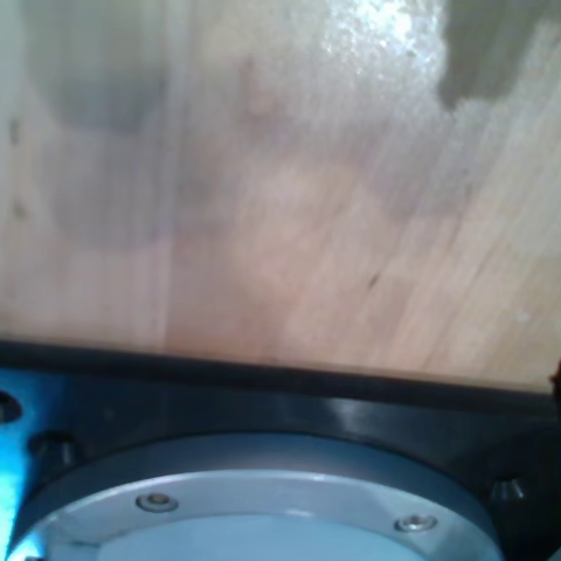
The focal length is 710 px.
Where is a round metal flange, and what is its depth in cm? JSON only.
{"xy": [291, 497], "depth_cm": 14.1}
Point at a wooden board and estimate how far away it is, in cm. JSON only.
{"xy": [325, 184], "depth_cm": 10.6}
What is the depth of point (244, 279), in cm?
12.1
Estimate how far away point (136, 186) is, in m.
0.107
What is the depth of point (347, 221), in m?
0.111
